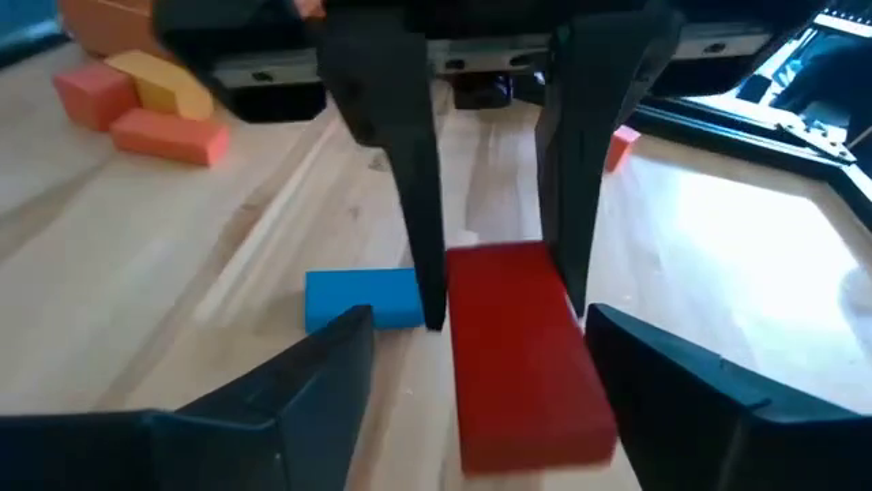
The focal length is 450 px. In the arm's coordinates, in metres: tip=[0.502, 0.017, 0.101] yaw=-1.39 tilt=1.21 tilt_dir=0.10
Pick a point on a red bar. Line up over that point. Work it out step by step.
Red bar: pixel (534, 411)
Where the gripper would land: (488, 322)
Error right in the image ~ 0.004 m
Error up in the image ~ -0.027 m
Image right, in the arm's axes = (cos(yaw), sin(yaw)) = (cos(-1.39), sin(-1.39)) = (0.180, -0.984)
Image up, in the arm's axes = (-sin(yaw), cos(yaw)) = (0.984, 0.180)
Move = error right * image right + error up * image up = 0.004 * (0.180, -0.984) + (-0.027) * (0.984, 0.180) = (-0.026, -0.009) m
New position = tip + move = (0.502, 0.017) + (-0.026, -0.009) = (0.476, 0.008) m
Length of the move = sqrt((-0.026)**2 + (-0.009)**2) = 0.028 m
Lined up already (within 0.02 m)? 0.028 >= 0.02, so no
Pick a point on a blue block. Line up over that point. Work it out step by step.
Blue block: pixel (383, 288)
Where the gripper would land: (488, 322)
Error right in the image ~ -0.025 m
Error up in the image ~ 0.087 m
Image right, in the arm's axes = (cos(yaw), sin(yaw)) = (cos(-1.39), sin(-1.39)) = (0.180, -0.984)
Image up, in the arm's axes = (-sin(yaw), cos(yaw)) = (0.984, 0.180)
Move = error right * image right + error up * image up = -0.025 * (0.180, -0.984) + 0.087 * (0.984, 0.180) = (0.081, 0.040) m
New position = tip + move = (0.502, 0.017) + (0.081, 0.040) = (0.583, 0.057) m
Length of the move = sqrt(0.081**2 + 0.040**2) = 0.090 m
Lined up already (within 0.02 m)? 0.090 >= 0.02, so no
